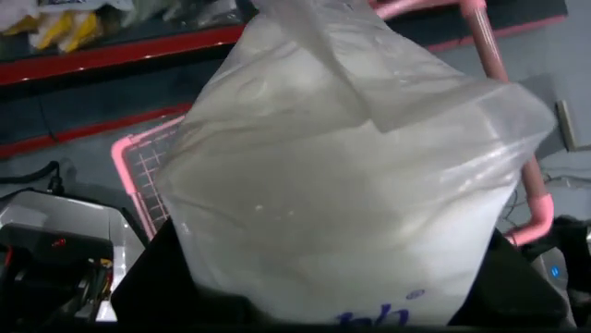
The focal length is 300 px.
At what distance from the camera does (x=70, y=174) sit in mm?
988

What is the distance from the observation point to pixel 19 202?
806mm

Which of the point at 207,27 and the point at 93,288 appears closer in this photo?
the point at 207,27

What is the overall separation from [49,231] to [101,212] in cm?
13.3

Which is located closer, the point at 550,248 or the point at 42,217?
the point at 42,217

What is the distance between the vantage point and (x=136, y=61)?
0.681m

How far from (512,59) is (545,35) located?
0.297 meters

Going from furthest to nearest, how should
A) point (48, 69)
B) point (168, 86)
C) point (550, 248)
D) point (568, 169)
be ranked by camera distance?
point (568, 169) → point (550, 248) → point (168, 86) → point (48, 69)

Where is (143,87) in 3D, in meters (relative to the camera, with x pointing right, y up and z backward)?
(-0.498, 0.266, -1.018)

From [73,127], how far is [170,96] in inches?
12.17

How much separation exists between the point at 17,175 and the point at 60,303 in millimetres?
423

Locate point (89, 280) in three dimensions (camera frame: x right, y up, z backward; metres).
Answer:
(-0.579, -0.324, -0.867)

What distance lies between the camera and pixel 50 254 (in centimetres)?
83.3

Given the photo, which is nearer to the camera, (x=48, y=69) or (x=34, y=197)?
(x=48, y=69)

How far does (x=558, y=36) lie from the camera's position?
1730mm

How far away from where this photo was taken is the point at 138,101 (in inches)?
40.01

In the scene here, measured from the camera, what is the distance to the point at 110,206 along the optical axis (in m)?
0.875

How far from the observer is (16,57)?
0.605m

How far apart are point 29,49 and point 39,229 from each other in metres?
0.483

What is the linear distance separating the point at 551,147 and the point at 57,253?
2267 millimetres

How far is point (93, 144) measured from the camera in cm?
100.3

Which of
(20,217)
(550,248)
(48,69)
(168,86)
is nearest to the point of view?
(48,69)

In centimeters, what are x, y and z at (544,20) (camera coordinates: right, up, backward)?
(133.0, 77.0, -159.4)
